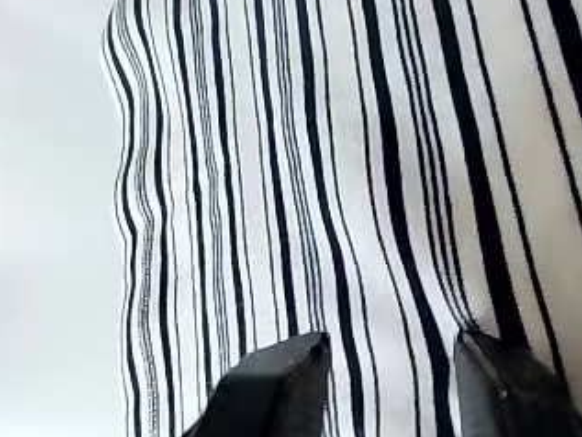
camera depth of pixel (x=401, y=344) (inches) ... 4.3
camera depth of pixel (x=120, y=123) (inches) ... 9.5
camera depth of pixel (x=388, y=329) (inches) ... 4.4
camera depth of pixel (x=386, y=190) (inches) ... 4.7
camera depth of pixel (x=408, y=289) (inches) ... 4.4
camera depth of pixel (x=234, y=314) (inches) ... 6.3
